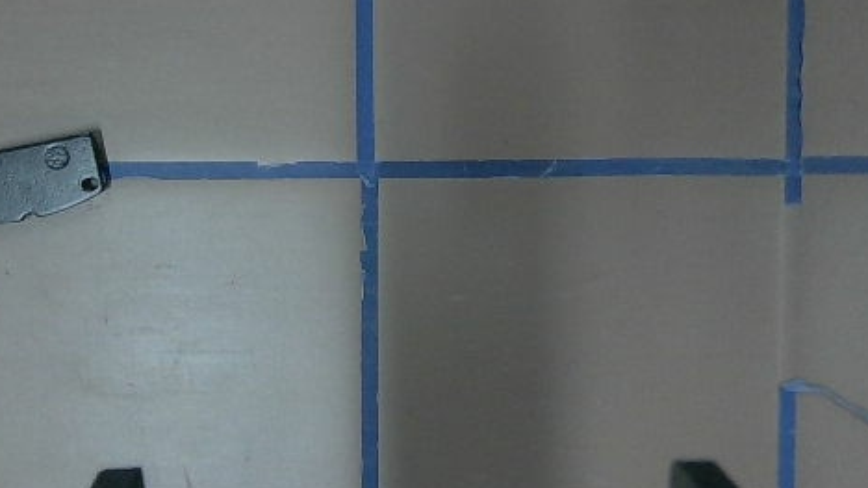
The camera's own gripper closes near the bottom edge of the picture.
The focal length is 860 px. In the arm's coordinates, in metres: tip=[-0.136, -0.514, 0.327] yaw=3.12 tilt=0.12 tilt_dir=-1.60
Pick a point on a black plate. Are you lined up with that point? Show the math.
Black plate: pixel (25, 180)
Where the gripper would land: (362, 279)
Error right in the picture ≈ -0.188 m
Error up in the picture ≈ 0.059 m
Picture right, in the arm's axes = (cos(yaw), sin(yaw)) = (cos(3.12), sin(3.12)) = (-1.000, 0.022)
Picture up, in the arm's axes = (-sin(yaw), cos(yaw)) = (-0.022, -1.000)
Move = error right × picture right + error up × picture up = -0.188 × (-1.000, 0.022) + 0.059 × (-0.022, -1.000) = (0.187, -0.063) m
Target = tip + move = (-0.136, -0.514) + (0.187, -0.063) = (0.051, -0.577) m
Length of the move = √(0.187² + (-0.063)²) = 0.197 m
Lined up (within 0.02 m)? 0.197 ≥ 0.02, so no
